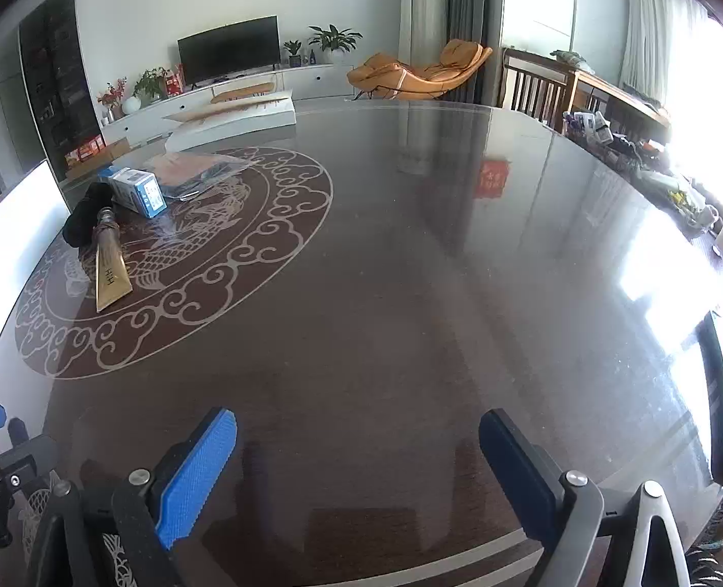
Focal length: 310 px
Give me the direct distance from the point at x=441, y=420 to the point at x=309, y=345. Use cm. Round it. Number only. 7
In the actual world, the point at x=591, y=330 is how far from the point at x=191, y=299, in cm? Round it. Number only. 25
How far off is the point at x=509, y=478 from the point at x=411, y=317, in cm? Round it. Number only. 10
Is it more than 50 cm from the camera to the point at x=158, y=266? no
Would the point at x=191, y=299 be farther from the viewpoint than the point at x=509, y=478? yes
How much distance separates the camera from the point at x=411, y=317, in cm? Round it. Number only. 16
Looking at this photo, what's the depth of the point at x=591, y=330, in cm? Round it. Number only. 15
